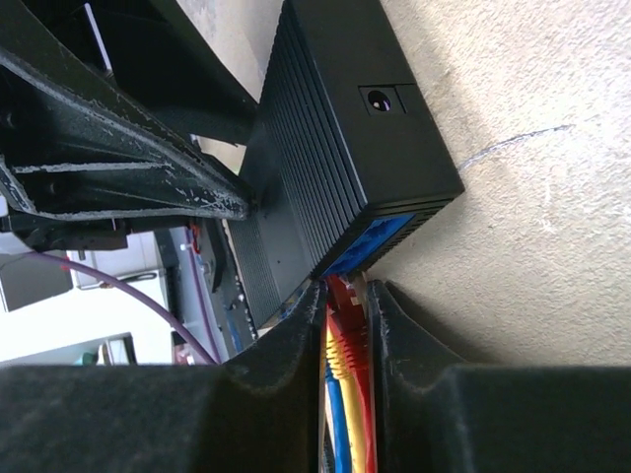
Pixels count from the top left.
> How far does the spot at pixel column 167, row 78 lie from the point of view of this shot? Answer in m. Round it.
0.18
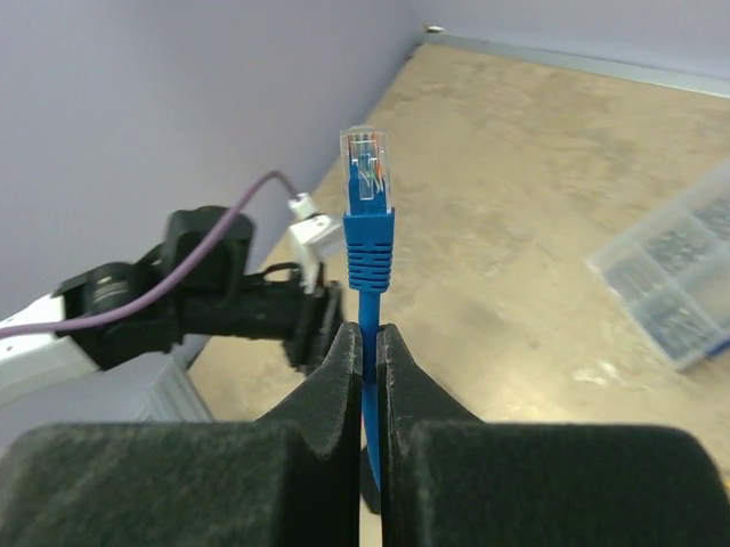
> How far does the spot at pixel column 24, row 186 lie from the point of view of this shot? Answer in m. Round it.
0.65
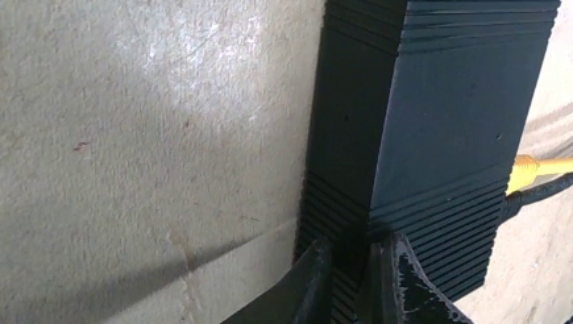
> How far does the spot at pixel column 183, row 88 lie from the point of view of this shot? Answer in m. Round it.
0.12
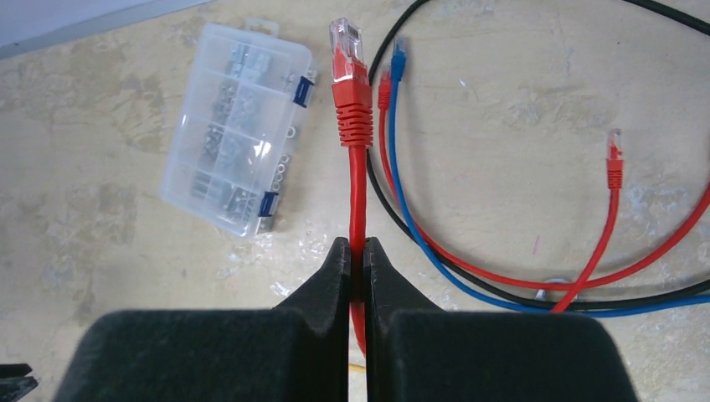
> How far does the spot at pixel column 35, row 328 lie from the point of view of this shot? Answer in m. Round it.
0.55
